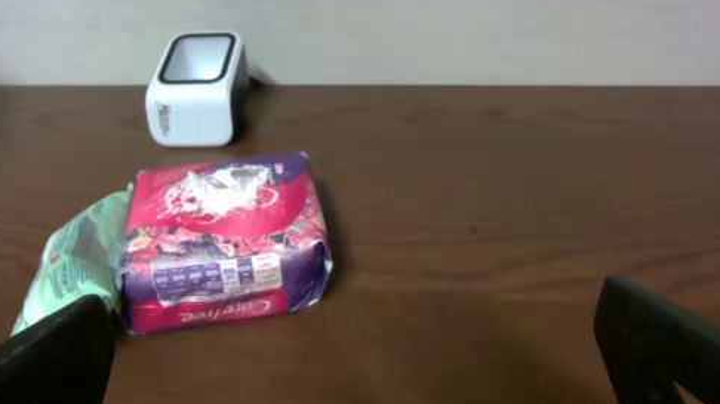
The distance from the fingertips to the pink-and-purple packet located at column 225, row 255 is 0.200 meters.
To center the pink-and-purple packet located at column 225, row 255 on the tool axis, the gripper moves 0.069 meters left and 0.099 meters down.
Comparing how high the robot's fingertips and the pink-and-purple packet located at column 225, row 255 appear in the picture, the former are lower.
